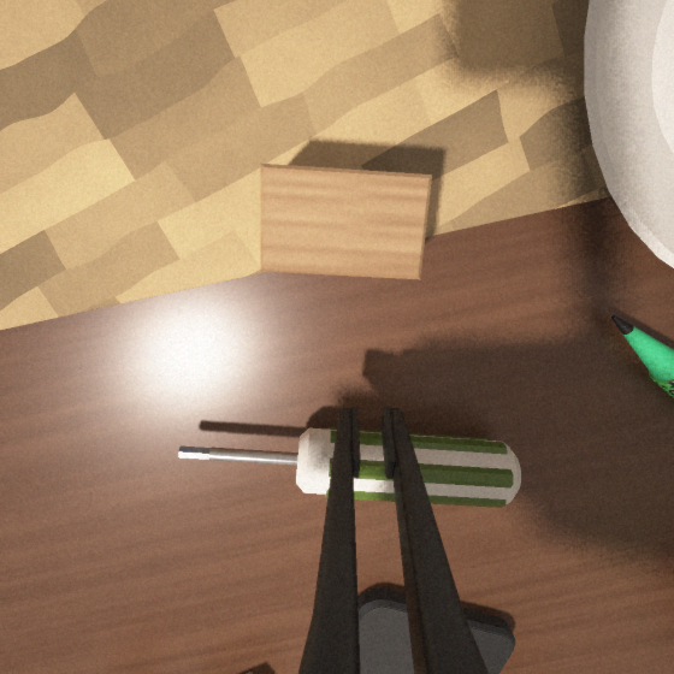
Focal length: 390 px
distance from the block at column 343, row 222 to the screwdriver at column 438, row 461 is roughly 0.082 m
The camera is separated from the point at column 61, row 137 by 0.114 m.
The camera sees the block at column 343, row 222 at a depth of 0.094 m.
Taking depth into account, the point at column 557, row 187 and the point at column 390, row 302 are 0.063 m apart.
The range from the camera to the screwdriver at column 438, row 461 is 0.127 m.
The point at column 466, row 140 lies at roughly 0.119 m from the camera.
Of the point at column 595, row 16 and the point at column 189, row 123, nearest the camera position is the point at column 595, row 16.
